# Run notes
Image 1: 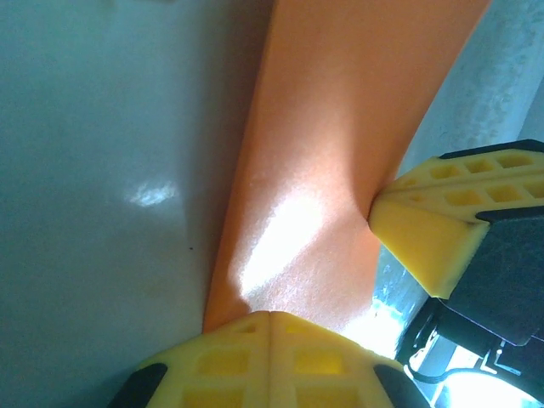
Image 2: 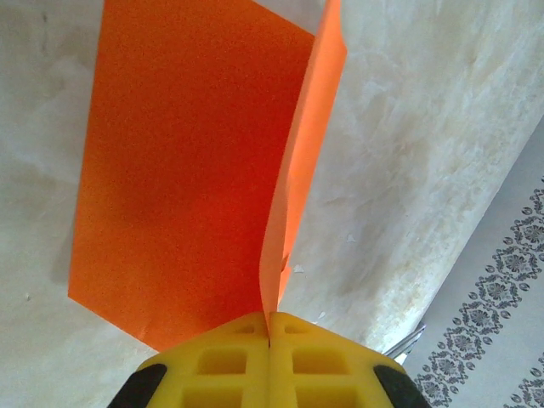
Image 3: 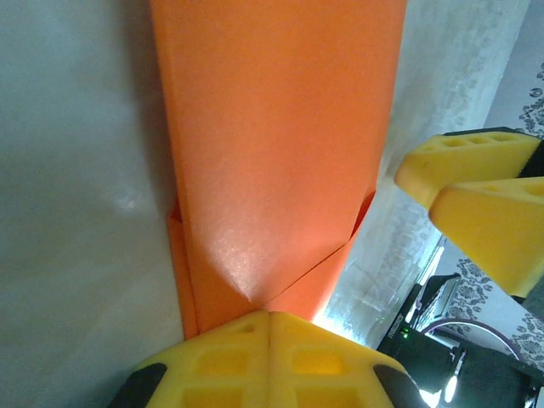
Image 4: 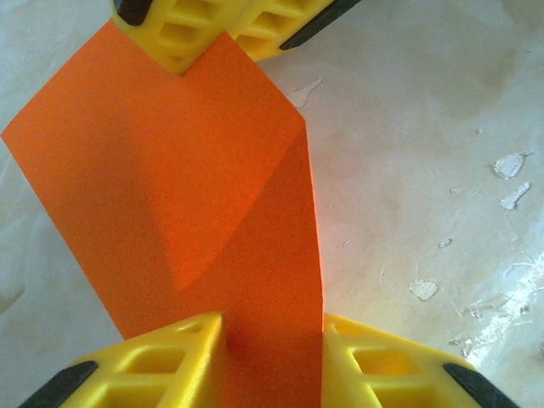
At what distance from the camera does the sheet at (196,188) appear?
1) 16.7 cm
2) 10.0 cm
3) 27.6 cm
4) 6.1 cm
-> 2) 10.0 cm
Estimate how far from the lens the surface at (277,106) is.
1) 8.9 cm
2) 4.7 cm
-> 1) 8.9 cm
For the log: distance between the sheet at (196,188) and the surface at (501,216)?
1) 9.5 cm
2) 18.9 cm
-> 1) 9.5 cm
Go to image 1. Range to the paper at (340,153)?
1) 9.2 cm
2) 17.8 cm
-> 1) 9.2 cm
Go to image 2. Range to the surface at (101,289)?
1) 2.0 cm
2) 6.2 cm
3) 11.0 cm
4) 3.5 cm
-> 3) 11.0 cm
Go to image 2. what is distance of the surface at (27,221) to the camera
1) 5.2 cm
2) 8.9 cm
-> 2) 8.9 cm
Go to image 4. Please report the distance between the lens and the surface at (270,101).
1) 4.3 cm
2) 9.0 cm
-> 2) 9.0 cm
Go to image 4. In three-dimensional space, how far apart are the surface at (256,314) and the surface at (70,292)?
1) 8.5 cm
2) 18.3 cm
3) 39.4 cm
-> 1) 8.5 cm
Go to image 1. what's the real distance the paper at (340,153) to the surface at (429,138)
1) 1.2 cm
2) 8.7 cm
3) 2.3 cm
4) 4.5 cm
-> 2) 8.7 cm
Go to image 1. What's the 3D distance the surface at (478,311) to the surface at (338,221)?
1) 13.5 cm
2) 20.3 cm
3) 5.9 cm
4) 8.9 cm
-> 3) 5.9 cm
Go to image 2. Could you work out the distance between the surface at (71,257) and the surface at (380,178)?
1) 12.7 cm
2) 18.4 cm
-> 2) 18.4 cm
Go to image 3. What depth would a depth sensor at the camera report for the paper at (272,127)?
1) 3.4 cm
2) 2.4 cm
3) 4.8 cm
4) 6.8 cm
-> 4) 6.8 cm
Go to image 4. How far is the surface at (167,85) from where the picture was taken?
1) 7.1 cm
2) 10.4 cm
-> 2) 10.4 cm
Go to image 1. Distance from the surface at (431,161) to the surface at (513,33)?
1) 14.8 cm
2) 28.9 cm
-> 1) 14.8 cm
